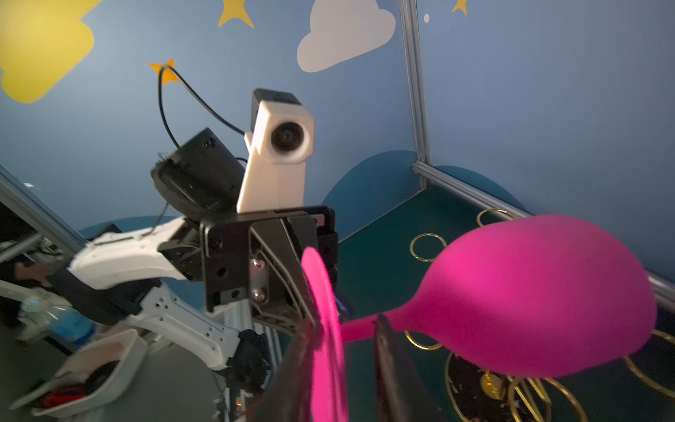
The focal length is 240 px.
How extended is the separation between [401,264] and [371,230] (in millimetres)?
179

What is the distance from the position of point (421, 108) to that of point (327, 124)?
13.21 inches

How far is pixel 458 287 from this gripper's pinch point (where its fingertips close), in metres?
0.073

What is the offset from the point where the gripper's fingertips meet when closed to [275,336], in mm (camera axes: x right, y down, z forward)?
(-171, 314, 546)

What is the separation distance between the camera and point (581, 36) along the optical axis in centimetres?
39.5

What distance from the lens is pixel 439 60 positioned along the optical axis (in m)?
0.675

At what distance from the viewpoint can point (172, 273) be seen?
1.034ft

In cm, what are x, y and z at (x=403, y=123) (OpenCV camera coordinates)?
(22.9, -23.1, 84.4)

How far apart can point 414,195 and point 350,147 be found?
35.2 cm

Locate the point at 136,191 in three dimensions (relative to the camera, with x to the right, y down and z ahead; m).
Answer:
(-0.514, -0.003, 0.600)

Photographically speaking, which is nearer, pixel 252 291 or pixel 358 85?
pixel 252 291

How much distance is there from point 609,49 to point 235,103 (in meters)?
0.738

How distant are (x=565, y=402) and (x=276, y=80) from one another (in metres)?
0.851

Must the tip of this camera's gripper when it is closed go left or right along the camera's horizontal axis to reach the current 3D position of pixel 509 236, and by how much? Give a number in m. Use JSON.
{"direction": "right", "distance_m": 0.097}

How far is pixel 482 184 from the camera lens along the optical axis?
0.731 meters

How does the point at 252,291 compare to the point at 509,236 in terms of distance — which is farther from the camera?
the point at 252,291

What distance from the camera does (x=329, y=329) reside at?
0.104 metres

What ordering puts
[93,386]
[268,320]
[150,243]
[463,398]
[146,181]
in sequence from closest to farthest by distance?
[268,320], [150,243], [463,398], [146,181], [93,386]

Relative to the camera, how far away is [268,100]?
14.4 cm

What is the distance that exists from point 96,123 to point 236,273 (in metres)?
0.615

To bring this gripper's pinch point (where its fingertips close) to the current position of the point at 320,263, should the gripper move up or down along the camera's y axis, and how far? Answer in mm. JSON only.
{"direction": "up", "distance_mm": 19}

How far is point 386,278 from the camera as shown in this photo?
0.678 m

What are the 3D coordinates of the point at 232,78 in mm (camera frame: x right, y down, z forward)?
(-267, -265, 590)

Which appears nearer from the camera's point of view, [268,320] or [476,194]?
[268,320]

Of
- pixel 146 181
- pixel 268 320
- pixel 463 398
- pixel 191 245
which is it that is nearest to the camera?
pixel 268 320

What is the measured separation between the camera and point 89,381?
66.2 cm

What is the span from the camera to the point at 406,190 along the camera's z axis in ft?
3.148
